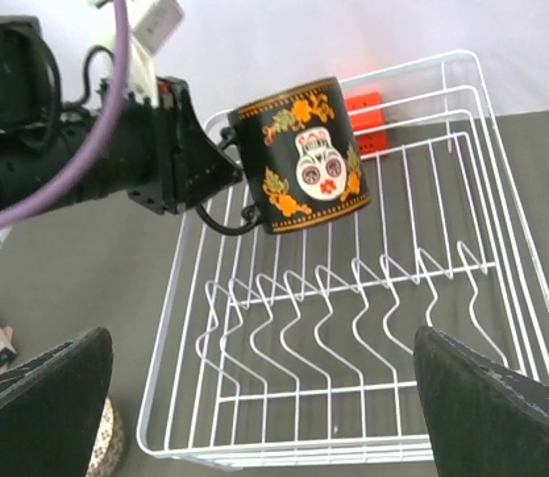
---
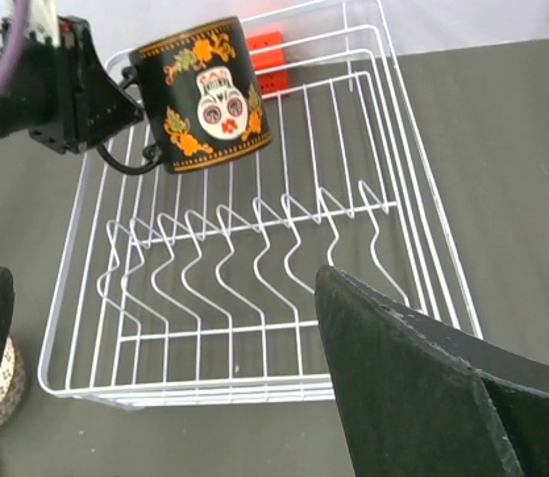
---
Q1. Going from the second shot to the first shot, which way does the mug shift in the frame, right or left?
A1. Right.

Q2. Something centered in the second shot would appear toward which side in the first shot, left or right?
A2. Right.

